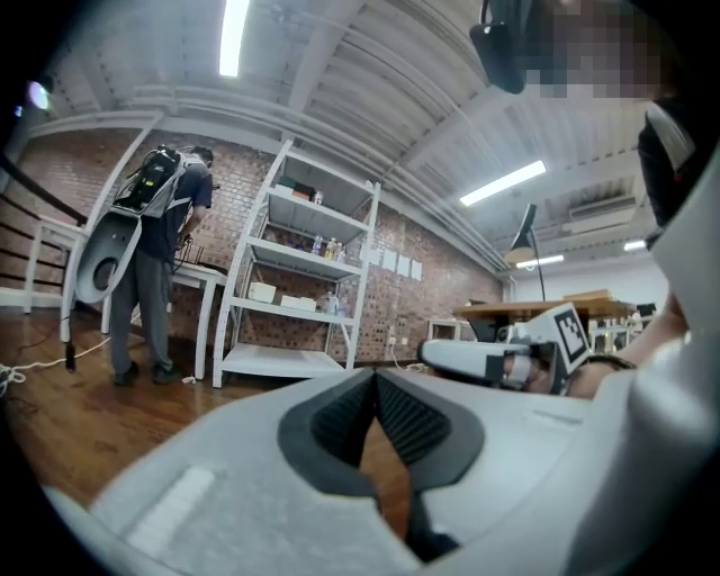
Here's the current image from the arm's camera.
dist point [450, 261] to point [360, 252] in feet? Tell me briefly.
Answer:
Roughly 6.0 ft in a straight line.
Give me the depth of point [360, 252]. I need it in feet. Tell me briefly.
Answer:
It's roughly 6.6 ft from the lens.
If you stretched a string from point [461, 243] straight to point [213, 268], how long would it be in feet? Tell me briefly.
Answer:
approx 12.9 ft
Which is nearer to us in this shot, point [478, 271] or point [361, 250]? Tell me briefly.
Answer:
Going with point [361, 250].
how far away is point [461, 243] from the camera in this shot
I need it in feet. Tell me briefly.
Answer:
10.3 ft, roughly.
